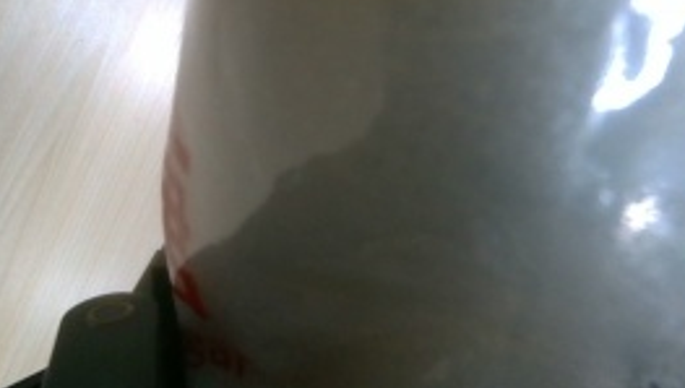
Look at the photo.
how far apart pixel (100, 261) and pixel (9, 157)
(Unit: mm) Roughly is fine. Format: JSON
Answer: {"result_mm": 163}
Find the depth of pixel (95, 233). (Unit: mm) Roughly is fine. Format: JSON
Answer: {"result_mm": 369}
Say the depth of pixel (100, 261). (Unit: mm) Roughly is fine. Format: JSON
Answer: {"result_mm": 396}
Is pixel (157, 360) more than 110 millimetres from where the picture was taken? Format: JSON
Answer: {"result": false}
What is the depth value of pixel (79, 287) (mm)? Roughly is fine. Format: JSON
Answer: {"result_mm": 386}
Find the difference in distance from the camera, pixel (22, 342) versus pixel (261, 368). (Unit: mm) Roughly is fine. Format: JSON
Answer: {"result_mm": 269}
